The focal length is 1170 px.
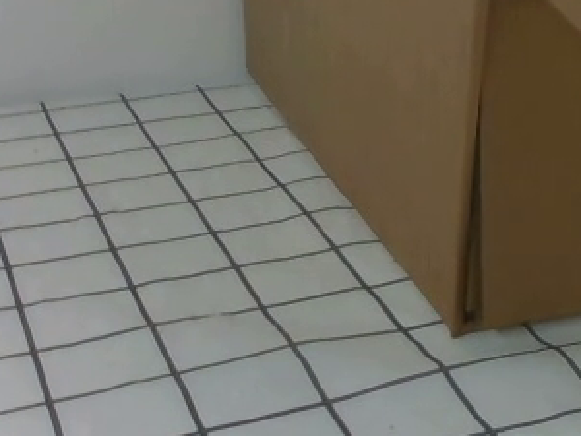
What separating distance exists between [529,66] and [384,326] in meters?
0.12

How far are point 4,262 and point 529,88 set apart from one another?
0.854ft

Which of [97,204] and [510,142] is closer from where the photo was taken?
[510,142]

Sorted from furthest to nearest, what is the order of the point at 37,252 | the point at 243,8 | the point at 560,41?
the point at 243,8 → the point at 37,252 → the point at 560,41

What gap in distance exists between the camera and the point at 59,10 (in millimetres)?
724

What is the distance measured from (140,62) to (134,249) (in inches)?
8.70

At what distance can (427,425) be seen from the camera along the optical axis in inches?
16.36

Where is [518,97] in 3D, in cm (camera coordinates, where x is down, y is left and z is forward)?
(-4.3, -8.2, 42.5)

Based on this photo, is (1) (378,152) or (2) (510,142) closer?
(2) (510,142)

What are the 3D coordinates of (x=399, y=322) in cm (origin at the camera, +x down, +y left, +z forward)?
(4.3, -4.5, 48.2)

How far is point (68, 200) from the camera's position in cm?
61.4

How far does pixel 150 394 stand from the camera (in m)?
0.45

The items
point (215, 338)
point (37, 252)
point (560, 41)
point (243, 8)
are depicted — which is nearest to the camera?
point (560, 41)

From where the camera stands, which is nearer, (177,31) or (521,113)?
(521,113)

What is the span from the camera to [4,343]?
0.49m

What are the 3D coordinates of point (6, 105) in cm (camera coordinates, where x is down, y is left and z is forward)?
(-6.7, 17.2, 74.3)

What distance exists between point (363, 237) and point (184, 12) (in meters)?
0.25

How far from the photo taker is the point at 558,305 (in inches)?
18.59

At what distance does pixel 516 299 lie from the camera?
0.47 m

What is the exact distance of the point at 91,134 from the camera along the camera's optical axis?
27.49 inches

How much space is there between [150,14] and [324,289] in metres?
0.29

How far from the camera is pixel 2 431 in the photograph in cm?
42.8

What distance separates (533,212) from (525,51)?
0.07 meters
